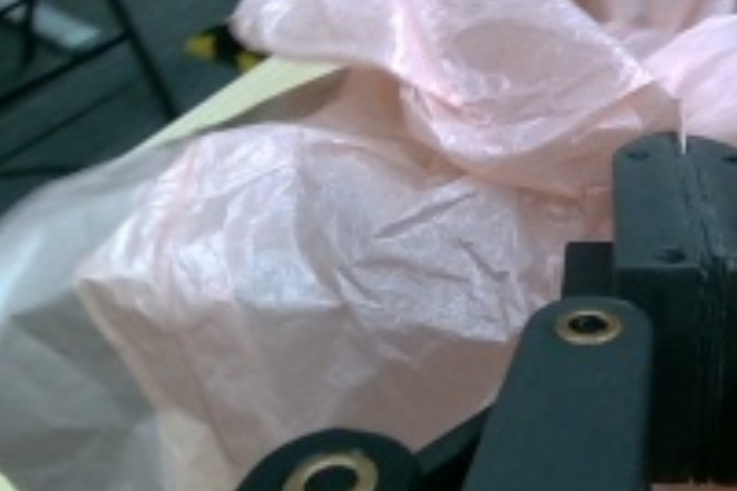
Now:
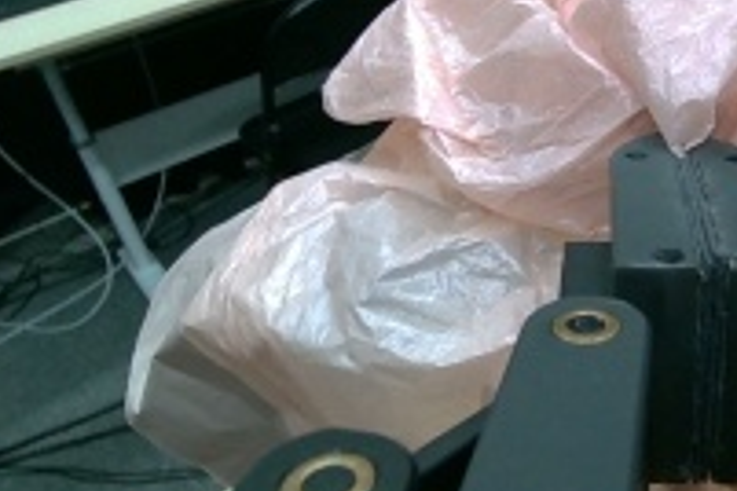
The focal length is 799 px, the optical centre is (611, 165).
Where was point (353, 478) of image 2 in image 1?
on the gripper
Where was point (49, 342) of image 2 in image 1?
out of view
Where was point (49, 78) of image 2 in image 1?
out of view
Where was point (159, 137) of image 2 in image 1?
out of view
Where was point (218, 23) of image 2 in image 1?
out of view
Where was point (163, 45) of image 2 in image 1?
out of view
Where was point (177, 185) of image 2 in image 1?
out of view
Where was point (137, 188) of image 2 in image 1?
out of view
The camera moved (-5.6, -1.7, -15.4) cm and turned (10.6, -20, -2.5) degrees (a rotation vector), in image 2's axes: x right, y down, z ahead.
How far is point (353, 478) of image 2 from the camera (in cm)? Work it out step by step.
Match in image 1: it moves with the camera, so can't triangulate
Depth ≈ 5.8 cm
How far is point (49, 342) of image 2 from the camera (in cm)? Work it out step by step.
Match in image 1: out of view, so can't triangulate
Depth ≈ 183.6 cm
